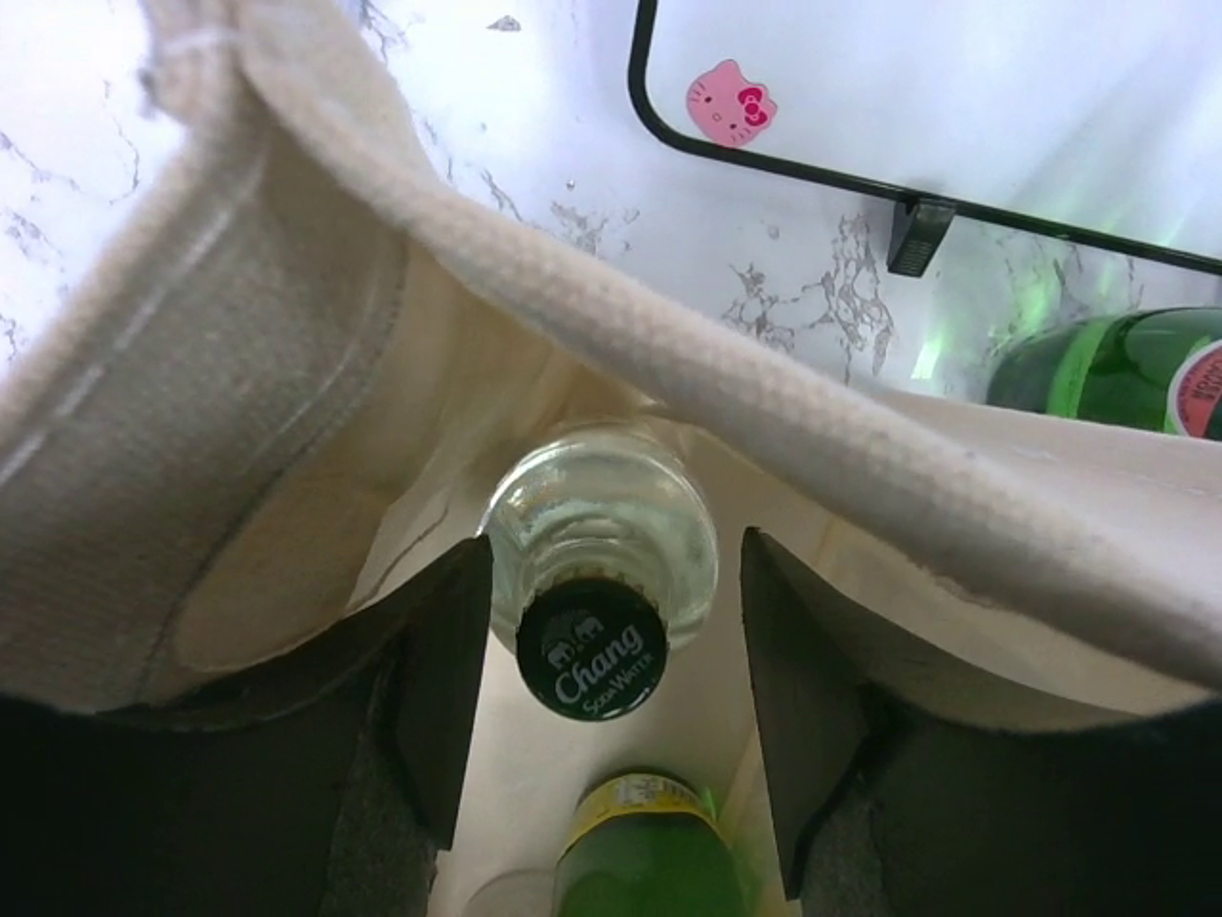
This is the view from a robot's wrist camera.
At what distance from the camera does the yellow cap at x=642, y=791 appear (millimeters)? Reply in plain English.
It's about 287 mm away.

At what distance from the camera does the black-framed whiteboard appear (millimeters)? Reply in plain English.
It's about 234 mm away.

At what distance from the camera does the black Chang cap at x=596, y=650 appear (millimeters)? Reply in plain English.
It's about 130 mm away.

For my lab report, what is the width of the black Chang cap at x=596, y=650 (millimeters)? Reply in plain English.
My estimate is 26 mm.

